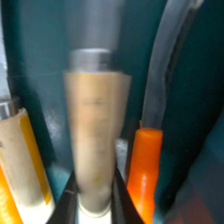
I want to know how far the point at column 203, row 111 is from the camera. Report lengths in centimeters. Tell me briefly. Along the camera's viewing axis, the point at column 203, row 111 is 8.5 cm out.
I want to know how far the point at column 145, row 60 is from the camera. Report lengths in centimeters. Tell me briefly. Along the camera's viewing axis, the point at column 145, row 60 is 7.0 cm out.
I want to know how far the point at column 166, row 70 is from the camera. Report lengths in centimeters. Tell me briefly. Along the camera's viewing axis, the point at column 166, row 70 is 7.0 cm out.
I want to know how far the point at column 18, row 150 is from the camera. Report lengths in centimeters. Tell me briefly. Along the camera's viewing axis, the point at column 18, row 150 is 6.1 cm out.
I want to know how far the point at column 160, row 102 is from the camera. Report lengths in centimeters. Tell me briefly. Along the camera's viewing axis, the point at column 160, row 102 is 7.7 cm out.
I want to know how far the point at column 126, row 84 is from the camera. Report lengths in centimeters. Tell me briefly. Along the camera's viewing axis, the point at column 126, row 84 is 7.2 cm out.
